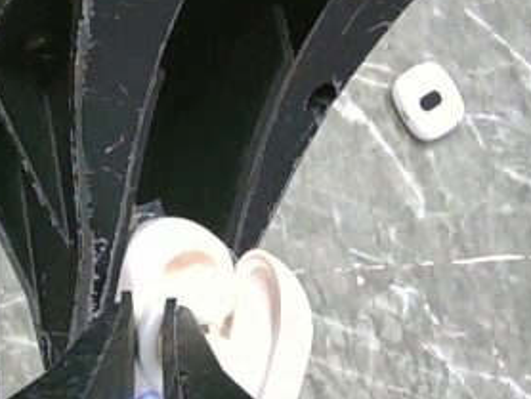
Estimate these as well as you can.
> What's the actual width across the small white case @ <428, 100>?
Approximately 48mm.
